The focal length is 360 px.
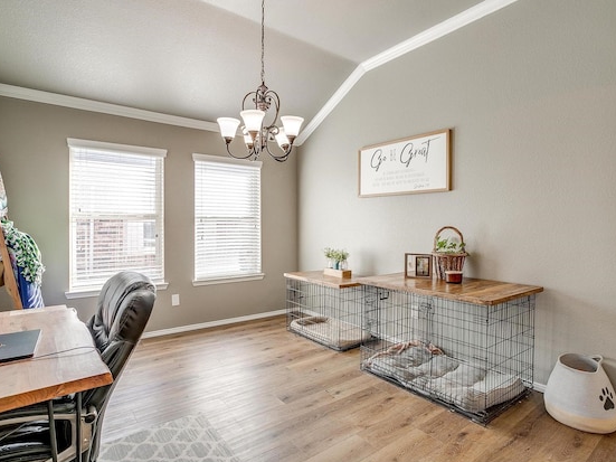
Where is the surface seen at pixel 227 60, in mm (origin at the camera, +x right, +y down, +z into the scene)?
(-755, -1593, 3351)

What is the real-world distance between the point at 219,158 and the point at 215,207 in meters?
0.59

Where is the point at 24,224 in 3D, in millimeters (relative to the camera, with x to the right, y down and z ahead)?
(-2563, -60, 3222)

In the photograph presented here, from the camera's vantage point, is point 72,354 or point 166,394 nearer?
point 72,354

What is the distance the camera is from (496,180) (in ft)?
9.27

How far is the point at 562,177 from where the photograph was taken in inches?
97.6

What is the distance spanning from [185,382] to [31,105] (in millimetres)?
2816

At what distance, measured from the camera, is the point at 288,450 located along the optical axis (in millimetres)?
1967

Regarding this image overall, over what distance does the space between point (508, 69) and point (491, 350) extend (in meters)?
2.19

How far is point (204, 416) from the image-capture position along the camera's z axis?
2.30 meters

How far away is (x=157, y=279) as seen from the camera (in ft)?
12.9

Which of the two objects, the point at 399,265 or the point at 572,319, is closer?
the point at 572,319

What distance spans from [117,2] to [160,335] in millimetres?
3083

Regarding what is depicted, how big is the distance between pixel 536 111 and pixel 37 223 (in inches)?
168

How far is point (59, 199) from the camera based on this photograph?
11.0ft

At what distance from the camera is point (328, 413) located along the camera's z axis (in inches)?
91.8

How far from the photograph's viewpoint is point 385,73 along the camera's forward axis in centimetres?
364

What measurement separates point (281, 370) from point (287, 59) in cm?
287

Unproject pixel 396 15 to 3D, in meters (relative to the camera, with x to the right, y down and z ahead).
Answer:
(0.73, -1.79, 2.98)

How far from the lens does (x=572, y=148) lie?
7.97ft

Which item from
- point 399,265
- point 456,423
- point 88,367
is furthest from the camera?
point 399,265

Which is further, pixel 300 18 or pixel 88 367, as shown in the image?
pixel 300 18

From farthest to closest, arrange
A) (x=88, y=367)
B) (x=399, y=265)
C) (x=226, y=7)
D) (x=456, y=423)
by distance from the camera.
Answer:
(x=399, y=265)
(x=226, y=7)
(x=456, y=423)
(x=88, y=367)
